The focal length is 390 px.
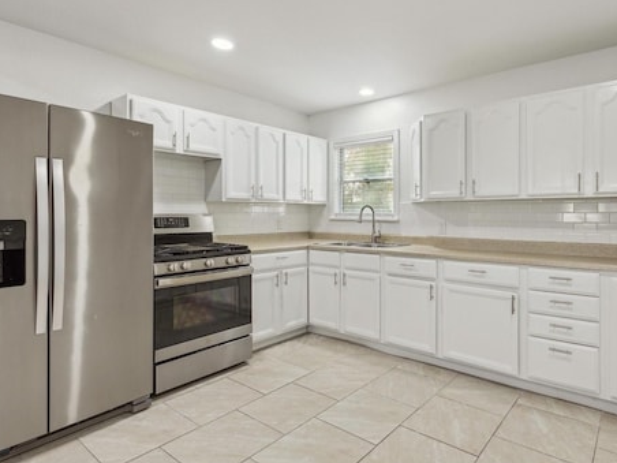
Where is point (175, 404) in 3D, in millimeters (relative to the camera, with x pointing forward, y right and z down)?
(2733, -846, 1132)

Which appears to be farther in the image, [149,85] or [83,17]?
[149,85]

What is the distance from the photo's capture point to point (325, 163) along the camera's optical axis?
4.68 meters

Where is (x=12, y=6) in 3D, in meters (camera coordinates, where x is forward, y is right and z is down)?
(2.65, -1.80, -1.40)

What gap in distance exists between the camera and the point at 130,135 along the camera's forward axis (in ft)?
8.46

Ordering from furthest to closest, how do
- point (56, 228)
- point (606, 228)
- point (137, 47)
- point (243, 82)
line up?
point (243, 82) → point (137, 47) → point (606, 228) → point (56, 228)

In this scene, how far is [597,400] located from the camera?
234 centimetres

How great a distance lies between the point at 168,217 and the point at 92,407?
1522 mm

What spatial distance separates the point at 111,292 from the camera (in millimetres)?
2520

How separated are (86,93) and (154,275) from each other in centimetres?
156

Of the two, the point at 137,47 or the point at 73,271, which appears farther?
the point at 137,47

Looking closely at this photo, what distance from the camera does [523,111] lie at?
111 inches

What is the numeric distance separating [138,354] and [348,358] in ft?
5.40

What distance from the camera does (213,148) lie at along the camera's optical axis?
3615 millimetres

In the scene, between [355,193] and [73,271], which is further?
[355,193]

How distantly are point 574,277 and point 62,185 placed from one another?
3.09 m

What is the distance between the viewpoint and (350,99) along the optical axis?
4238 mm

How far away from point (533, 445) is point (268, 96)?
3850 mm

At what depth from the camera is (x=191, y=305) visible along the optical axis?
3.00m

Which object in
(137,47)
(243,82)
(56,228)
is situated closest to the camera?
(56,228)

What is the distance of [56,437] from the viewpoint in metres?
2.38

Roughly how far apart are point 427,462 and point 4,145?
2.63 m

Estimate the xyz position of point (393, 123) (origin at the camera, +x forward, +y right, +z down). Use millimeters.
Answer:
(4101, 940, -1169)
